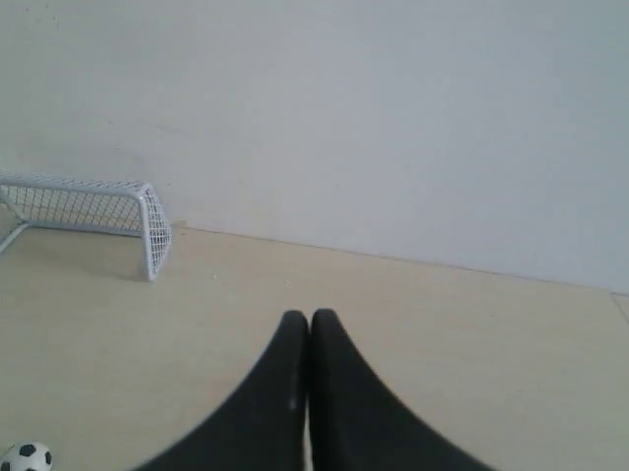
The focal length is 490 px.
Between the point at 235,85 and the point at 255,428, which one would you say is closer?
the point at 255,428

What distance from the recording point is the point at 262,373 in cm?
8.7

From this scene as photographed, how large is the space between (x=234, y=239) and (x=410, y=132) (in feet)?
0.908

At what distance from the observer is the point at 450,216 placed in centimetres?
60.6

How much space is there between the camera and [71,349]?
1.613 ft

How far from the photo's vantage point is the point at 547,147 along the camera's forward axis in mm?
534

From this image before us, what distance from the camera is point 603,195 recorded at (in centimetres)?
56.1

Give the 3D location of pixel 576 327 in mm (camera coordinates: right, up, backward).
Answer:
(310, -108, -588)

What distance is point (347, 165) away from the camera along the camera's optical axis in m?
0.580

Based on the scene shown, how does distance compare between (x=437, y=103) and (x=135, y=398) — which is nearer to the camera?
(x=135, y=398)

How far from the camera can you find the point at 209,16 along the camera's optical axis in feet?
1.623

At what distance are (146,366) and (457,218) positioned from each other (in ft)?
1.286

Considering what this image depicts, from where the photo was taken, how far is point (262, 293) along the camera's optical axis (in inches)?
22.93

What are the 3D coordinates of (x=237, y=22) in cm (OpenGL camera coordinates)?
(-7.9, 21.9, -49.4)

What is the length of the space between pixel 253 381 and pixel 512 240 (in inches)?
23.32

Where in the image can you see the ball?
(27, 458)

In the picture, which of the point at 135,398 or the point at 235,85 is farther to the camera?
the point at 235,85

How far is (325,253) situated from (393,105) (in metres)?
0.223
